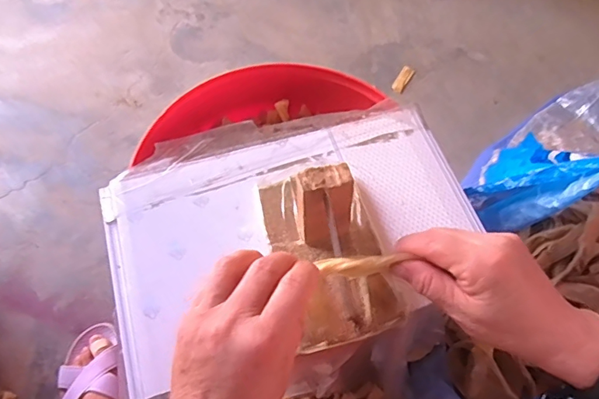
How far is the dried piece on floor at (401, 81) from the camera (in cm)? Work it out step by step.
Endpoints: (411, 67), (394, 92)
Actual span ≈ 6.1 cm
Apparent span = sqrt((411 - 394)^2 + (92 - 67)^2) = 30 px
Focal length ≈ 460 px
Depth = focal length * actual span / apparent span = 460 * 6.1 / 30 = 93.5 cm
